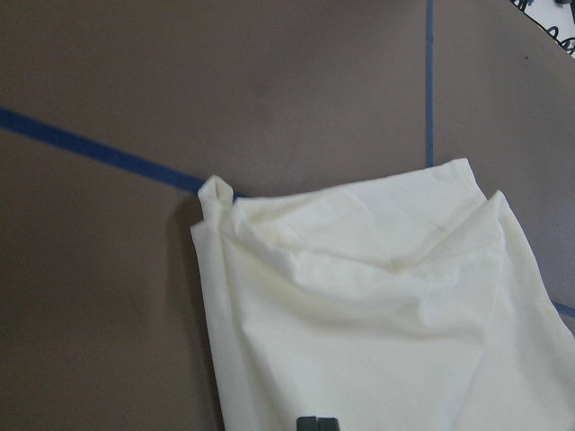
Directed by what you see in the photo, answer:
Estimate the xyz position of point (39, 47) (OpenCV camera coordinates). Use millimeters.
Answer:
(-137, -94, 230)

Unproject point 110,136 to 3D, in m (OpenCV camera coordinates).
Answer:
(-0.102, -0.046, 0.239)

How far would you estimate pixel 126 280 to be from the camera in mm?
225

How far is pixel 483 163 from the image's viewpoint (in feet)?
1.44

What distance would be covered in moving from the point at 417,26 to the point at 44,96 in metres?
0.36

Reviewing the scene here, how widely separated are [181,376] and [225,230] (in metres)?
0.08

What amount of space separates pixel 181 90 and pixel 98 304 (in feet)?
0.47

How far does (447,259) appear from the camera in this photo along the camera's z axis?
1.133ft

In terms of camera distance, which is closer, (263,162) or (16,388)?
(16,388)

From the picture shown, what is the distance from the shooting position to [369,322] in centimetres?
28.1

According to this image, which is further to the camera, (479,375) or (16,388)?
(479,375)

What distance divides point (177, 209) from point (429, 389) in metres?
0.21

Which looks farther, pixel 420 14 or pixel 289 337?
pixel 420 14

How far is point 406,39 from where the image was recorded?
0.42 meters

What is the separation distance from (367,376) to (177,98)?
0.709 ft

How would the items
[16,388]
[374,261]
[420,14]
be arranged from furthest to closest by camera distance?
[420,14] → [374,261] → [16,388]

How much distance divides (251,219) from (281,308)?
0.06 meters

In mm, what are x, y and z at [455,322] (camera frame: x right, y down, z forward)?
(131, 82, 325)

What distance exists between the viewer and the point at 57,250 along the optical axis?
211mm

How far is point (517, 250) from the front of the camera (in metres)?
0.40

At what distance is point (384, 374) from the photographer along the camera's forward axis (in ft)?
0.91

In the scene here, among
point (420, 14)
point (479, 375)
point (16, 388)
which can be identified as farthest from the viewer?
point (420, 14)

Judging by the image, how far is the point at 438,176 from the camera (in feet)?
1.27
